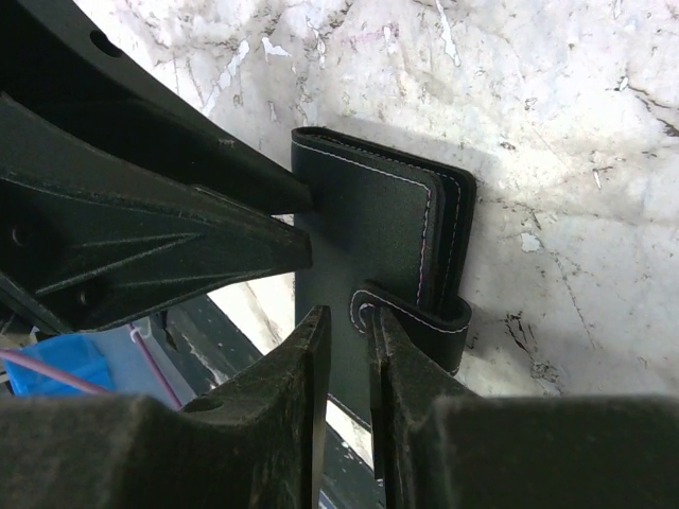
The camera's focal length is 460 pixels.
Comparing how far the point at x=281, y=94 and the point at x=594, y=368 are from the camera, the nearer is the point at x=594, y=368.
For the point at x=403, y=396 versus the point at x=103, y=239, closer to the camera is the point at x=403, y=396.
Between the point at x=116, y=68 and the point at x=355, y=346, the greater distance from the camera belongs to the point at x=355, y=346.
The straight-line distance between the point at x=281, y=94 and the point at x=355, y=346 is 10.7 cm.
